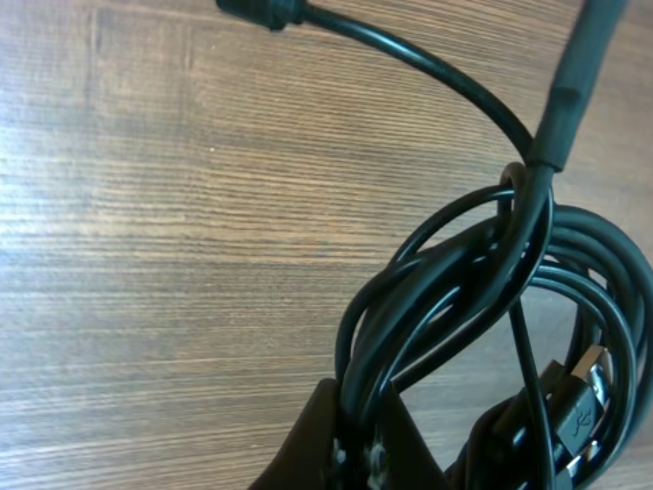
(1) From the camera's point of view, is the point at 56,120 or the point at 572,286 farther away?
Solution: Farther: the point at 56,120
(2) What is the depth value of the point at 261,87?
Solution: Roughly 20.5 centimetres from the viewpoint.
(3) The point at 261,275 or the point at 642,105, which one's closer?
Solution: That would be the point at 261,275.
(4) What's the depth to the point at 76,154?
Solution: 18.9 centimetres or so.
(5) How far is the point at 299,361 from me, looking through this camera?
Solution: It's roughly 21.8 centimetres from the lens.
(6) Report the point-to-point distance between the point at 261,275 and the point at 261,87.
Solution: Somewhere around 8.7 centimetres.
